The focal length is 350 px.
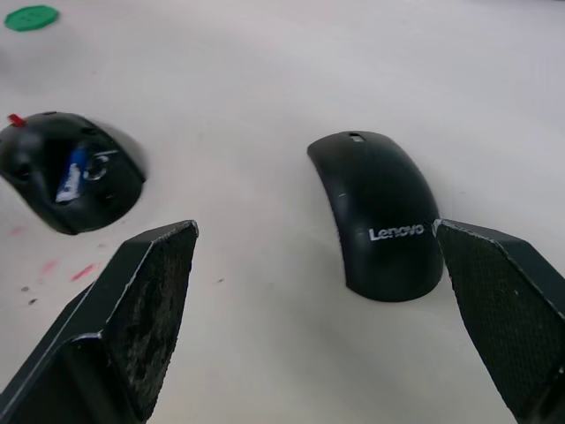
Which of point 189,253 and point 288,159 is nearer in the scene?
point 189,253

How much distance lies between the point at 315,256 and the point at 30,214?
0.165 m

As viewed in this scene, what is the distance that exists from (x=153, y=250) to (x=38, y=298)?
13.7cm

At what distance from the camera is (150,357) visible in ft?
0.220

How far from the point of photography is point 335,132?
229mm

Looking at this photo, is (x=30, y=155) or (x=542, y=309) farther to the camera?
(x=30, y=155)

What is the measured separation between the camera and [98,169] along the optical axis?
0.188 m

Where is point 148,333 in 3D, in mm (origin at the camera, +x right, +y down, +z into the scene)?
(-26, 24, 66)

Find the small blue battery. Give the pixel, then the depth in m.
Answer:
(70, 173), 0.182 m

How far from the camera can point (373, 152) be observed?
191 millimetres

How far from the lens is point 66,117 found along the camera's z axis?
0.208m

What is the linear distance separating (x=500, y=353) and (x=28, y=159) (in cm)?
22.0

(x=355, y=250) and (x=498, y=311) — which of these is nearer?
(x=498, y=311)

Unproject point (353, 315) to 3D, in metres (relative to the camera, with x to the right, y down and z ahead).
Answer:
(0.033, 0.048, 0.156)

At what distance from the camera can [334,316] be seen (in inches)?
6.13

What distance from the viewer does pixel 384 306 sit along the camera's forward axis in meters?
0.158

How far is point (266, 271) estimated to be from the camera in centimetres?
16.8

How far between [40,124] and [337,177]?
173mm
